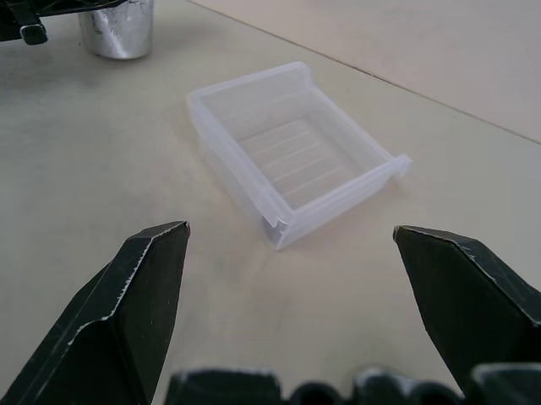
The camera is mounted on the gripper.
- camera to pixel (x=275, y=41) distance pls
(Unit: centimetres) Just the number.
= 33.2
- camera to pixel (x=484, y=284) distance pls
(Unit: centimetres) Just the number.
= 6.5
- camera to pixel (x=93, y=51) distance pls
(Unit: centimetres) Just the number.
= 26.2
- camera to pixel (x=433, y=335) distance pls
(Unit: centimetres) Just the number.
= 8.2
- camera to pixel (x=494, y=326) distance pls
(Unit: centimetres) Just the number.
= 6.3
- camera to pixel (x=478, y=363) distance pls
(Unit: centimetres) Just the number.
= 6.7
